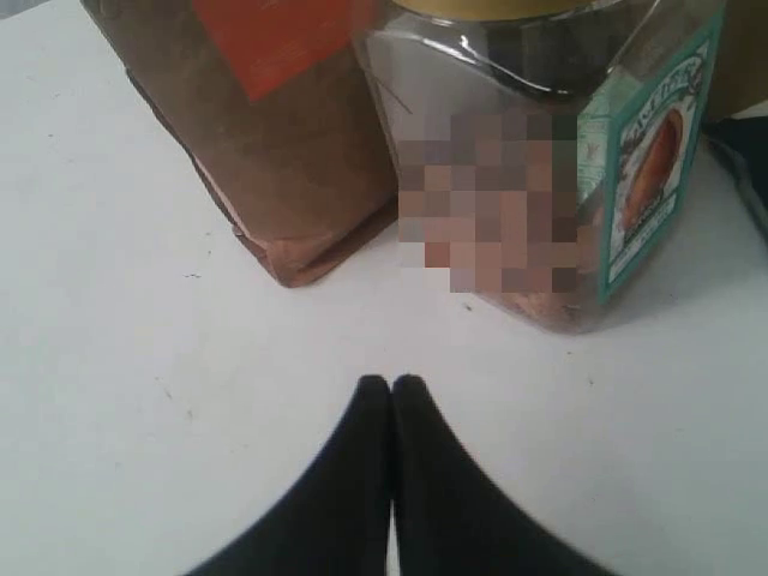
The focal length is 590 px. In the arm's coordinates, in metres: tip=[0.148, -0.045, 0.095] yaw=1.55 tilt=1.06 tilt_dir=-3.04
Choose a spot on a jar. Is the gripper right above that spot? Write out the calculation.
Jar: pixel (540, 180)
Where the gripper would land: (454, 554)
Offset right in the picture ≈ 0.042 m
Offset up in the picture ≈ 0.080 m
Picture right, in the arm's axes = (cos(yaw), sin(yaw)) = (cos(1.55), sin(1.55)) = (0.021, 1.000)
Picture up, in the arm's axes = (-sin(yaw), cos(yaw)) = (-1.000, 0.021)
Move = offset right * picture right + offset up * picture up = 0.042 * (0.021, 1.000) + 0.080 * (-1.000, 0.021) = (-0.079, 0.044) m
Goal = tip + move = (0.148, -0.045) + (-0.079, 0.044) = (0.069, -0.001) m
Distance to move = sqrt((-0.079)^2 + 0.044^2) = 0.090 m
Lined up (within 0.02 m)? 0.090 >= 0.02, so no
